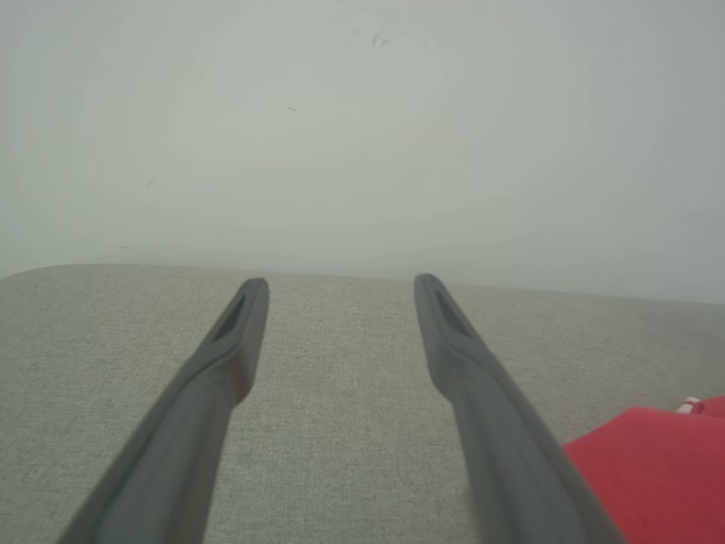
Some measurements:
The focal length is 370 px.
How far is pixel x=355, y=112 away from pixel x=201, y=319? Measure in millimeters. about 336 mm
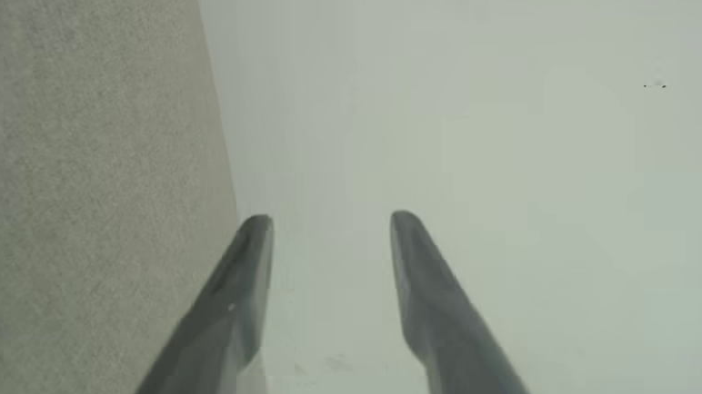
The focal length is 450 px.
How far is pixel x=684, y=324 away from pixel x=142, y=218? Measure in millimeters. about 967 mm
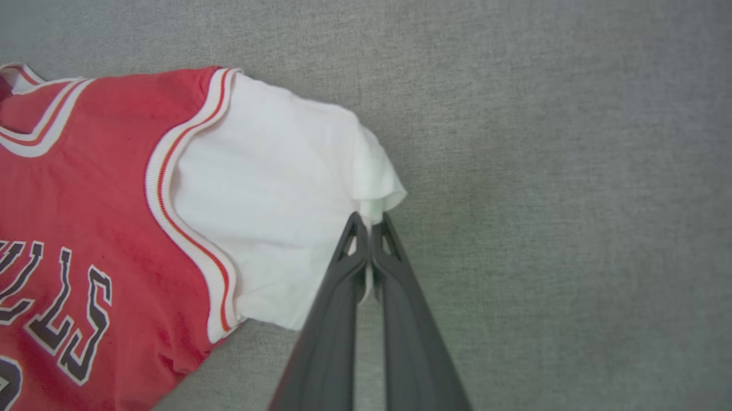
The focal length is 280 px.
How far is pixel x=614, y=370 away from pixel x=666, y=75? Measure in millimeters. about 142 mm
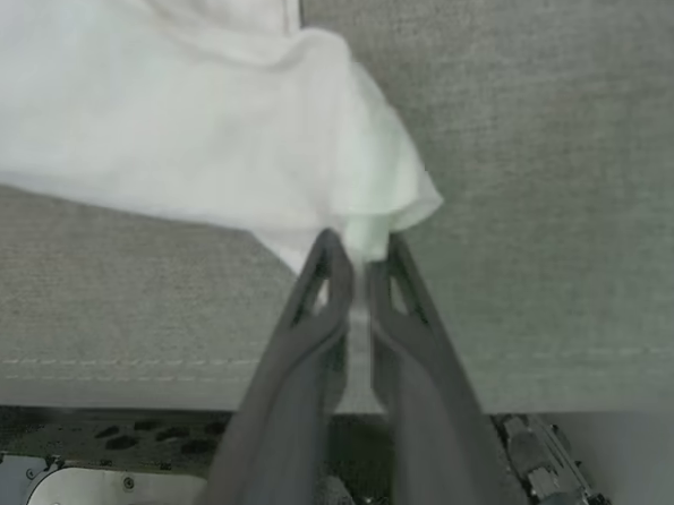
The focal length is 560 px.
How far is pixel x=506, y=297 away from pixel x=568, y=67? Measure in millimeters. about 54 mm
